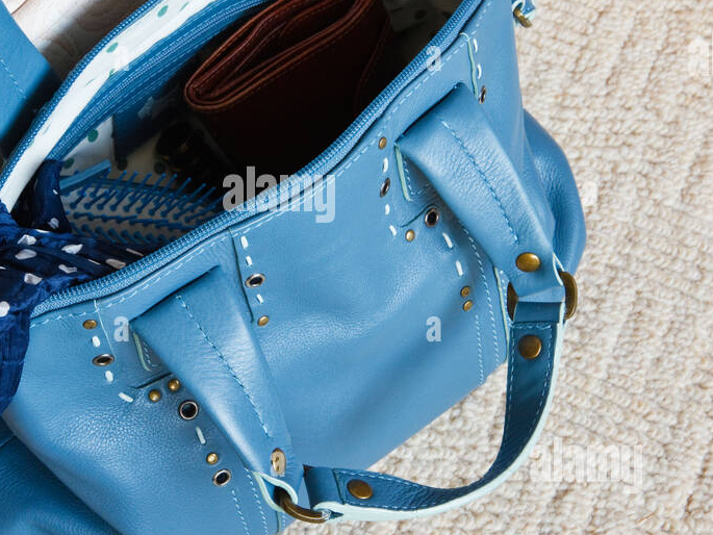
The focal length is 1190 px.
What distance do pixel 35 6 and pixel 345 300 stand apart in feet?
0.73

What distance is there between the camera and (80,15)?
650 mm

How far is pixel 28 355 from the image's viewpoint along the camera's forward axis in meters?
0.54

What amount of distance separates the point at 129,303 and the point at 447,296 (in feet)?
0.67

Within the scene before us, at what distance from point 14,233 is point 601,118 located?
0.48m

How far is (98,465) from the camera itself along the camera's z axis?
1.94 ft

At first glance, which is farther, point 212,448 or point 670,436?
point 670,436

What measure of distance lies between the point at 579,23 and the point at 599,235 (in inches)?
6.9

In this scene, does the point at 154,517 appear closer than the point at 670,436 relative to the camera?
Yes

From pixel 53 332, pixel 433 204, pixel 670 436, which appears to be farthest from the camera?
pixel 670 436

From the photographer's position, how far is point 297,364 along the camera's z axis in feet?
2.04

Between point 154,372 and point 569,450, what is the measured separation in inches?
12.5

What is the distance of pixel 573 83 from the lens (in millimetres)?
888

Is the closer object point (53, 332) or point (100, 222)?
point (53, 332)

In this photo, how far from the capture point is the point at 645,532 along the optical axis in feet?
2.49

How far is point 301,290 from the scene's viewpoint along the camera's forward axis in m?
0.60

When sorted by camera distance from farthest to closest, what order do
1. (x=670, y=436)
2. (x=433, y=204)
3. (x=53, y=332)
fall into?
(x=670, y=436), (x=433, y=204), (x=53, y=332)

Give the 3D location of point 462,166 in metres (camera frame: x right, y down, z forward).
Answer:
(0.05, -0.05, 0.61)

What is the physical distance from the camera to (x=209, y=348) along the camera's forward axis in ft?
1.81

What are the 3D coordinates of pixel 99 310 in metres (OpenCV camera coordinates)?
(-0.12, 0.02, 0.54)

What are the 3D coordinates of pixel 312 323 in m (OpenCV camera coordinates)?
(-0.02, 0.03, 0.62)

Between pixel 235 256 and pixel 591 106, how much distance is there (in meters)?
0.41

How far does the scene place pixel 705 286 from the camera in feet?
2.73
